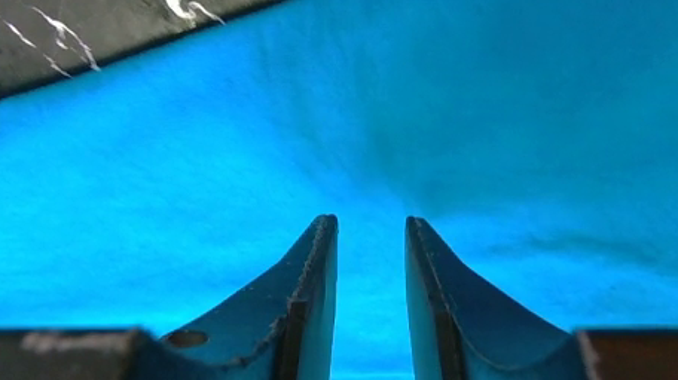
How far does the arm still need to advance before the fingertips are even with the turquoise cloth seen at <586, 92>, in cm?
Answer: Around 0.9cm forward.
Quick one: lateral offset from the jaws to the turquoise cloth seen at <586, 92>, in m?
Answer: Something like 0.047m to the right.
